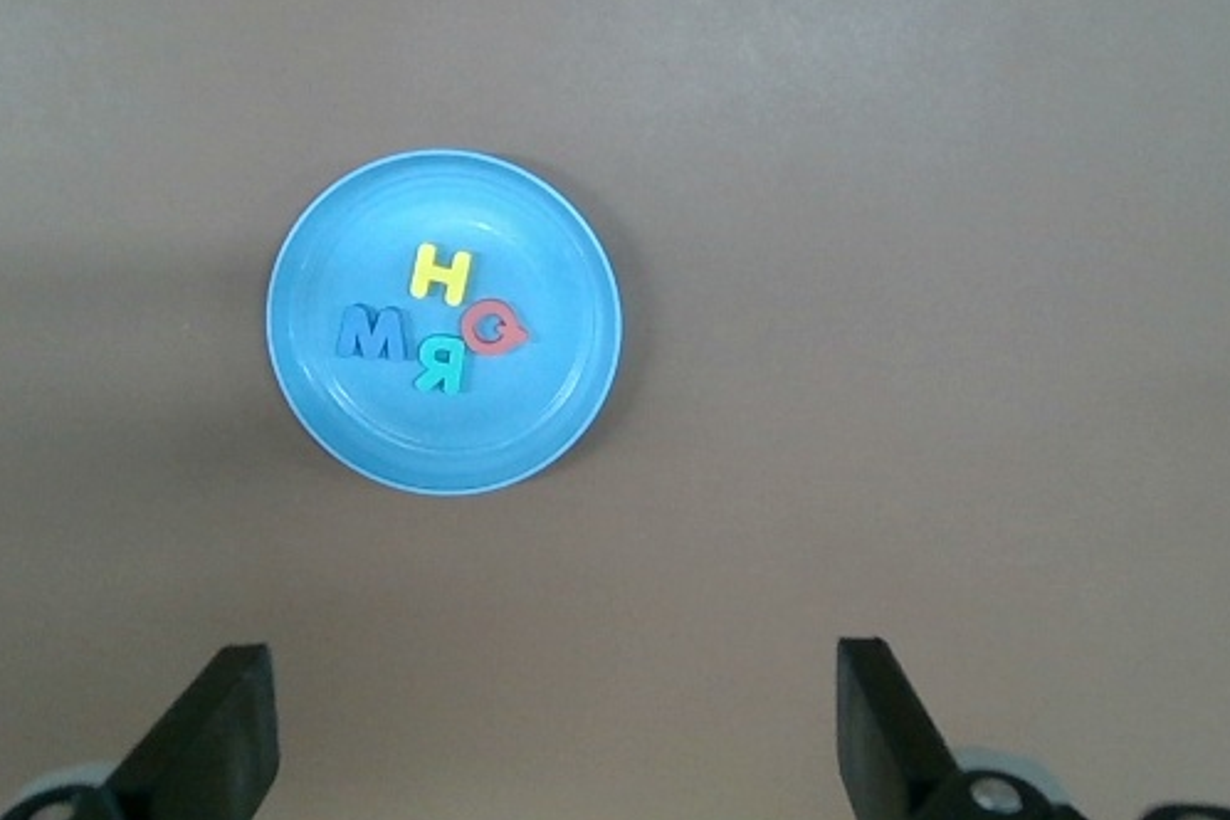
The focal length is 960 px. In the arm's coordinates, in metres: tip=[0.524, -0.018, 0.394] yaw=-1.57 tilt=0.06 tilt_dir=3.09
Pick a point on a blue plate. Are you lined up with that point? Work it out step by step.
Blue plate: pixel (443, 324)
Where the gripper would land: (596, 293)
Error right in the image ≈ -0.089 m
Error up in the image ≈ -0.018 m
Image right, in the arm's axes = (cos(yaw), sin(yaw)) = (cos(-1.57), sin(-1.57)) = (0.001, -1.000)
Image up, in the arm's axes = (-sin(yaw), cos(yaw)) = (1.000, 0.001)
Move = error right × image right + error up × image up = -0.089 × (0.001, -1.000) + (-0.018) × (1.000, 0.001) = (-0.018, 0.089) m
Goal = tip + move = (0.524, -0.018) + (-0.018, 0.089) = (0.506, 0.071) m
Distance to move = √((-0.018)² + 0.089²) = 0.091 m
Lined up (within 0.02 m)? 0.091 ≥ 0.02, so no
